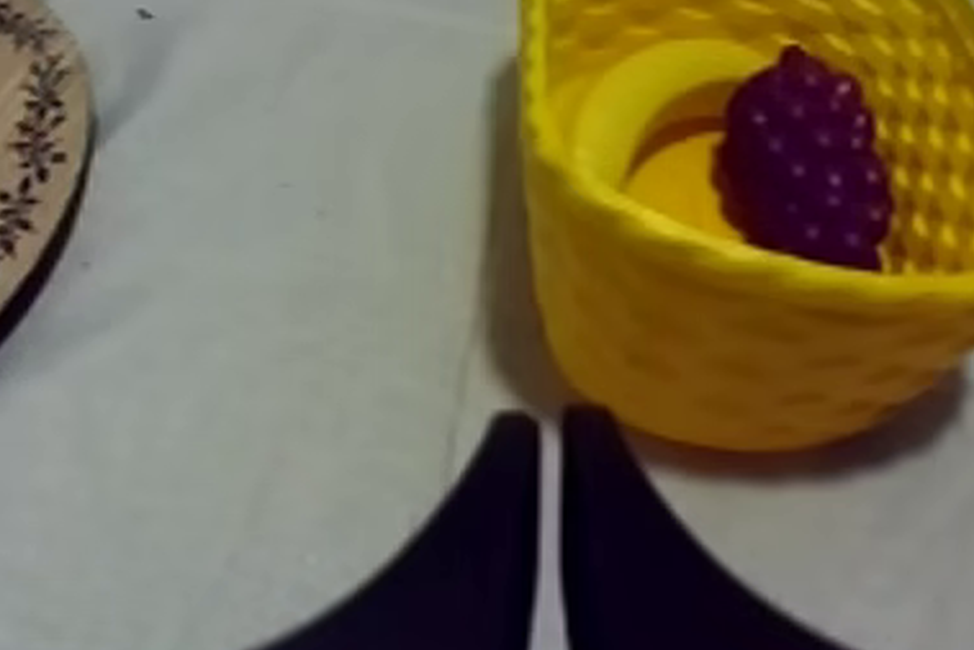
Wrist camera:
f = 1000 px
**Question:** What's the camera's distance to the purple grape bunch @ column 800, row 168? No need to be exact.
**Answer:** 370 mm.

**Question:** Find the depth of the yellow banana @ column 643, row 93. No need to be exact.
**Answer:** The depth is 388 mm.

